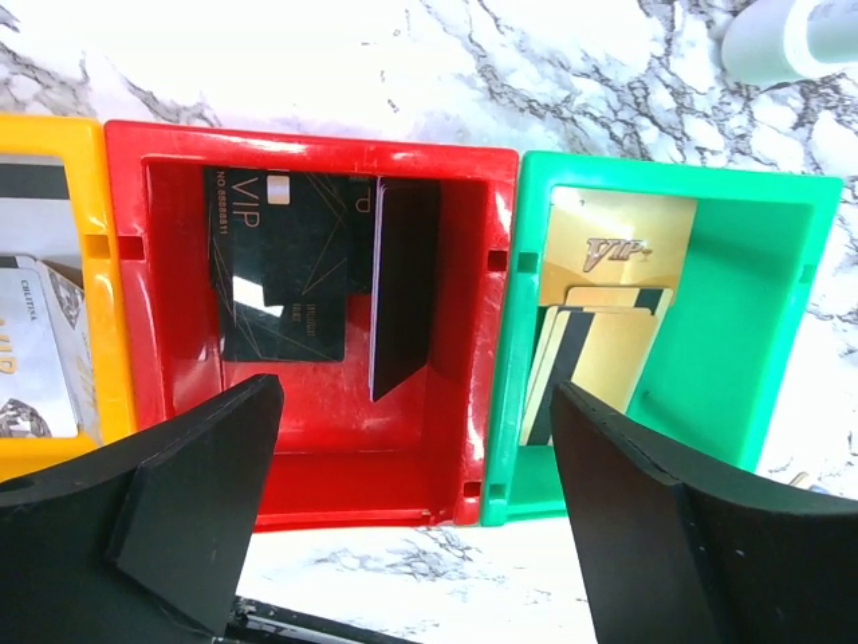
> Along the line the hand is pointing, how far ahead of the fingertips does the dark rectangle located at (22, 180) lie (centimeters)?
roughly 8.9 cm
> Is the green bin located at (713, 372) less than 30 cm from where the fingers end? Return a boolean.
true
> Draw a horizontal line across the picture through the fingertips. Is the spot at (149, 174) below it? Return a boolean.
false
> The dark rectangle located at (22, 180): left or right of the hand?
left
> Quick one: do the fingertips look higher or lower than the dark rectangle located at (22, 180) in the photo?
lower
